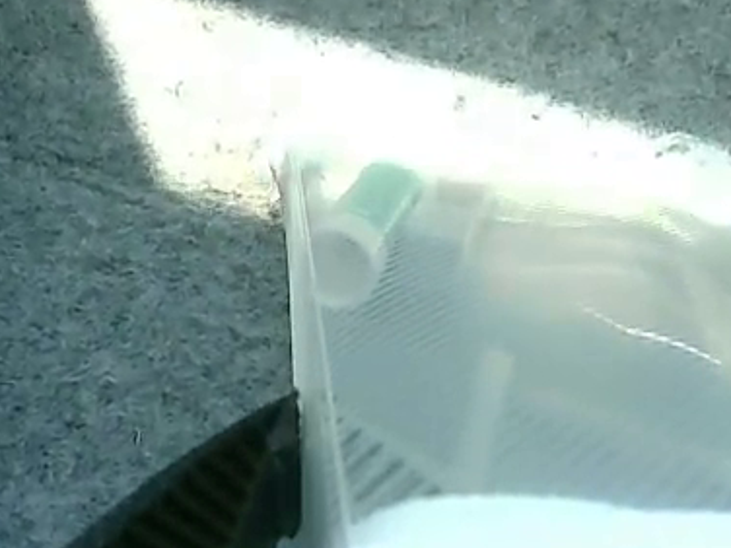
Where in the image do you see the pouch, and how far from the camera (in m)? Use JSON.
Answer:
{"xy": [584, 389], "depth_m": 0.254}

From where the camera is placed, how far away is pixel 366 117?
29.5 centimetres

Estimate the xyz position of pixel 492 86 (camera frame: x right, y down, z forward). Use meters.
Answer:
(0.043, -0.063, 0.299)

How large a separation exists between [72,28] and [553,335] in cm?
18.8

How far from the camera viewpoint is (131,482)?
270mm

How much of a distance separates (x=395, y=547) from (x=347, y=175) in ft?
0.655

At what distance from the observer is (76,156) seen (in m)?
0.289

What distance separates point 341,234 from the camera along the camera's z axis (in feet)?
0.872

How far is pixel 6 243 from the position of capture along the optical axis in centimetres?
28.2

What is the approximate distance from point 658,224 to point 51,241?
196 millimetres

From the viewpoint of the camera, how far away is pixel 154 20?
11.76 inches

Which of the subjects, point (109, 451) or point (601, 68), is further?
point (601, 68)

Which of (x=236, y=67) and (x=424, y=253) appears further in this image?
(x=236, y=67)

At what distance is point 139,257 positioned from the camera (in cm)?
28.3

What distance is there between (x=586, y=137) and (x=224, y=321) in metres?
0.135

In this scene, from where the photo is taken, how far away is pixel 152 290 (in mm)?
281

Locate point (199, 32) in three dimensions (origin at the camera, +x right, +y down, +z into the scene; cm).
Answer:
(-5.7, -8.2, 29.9)
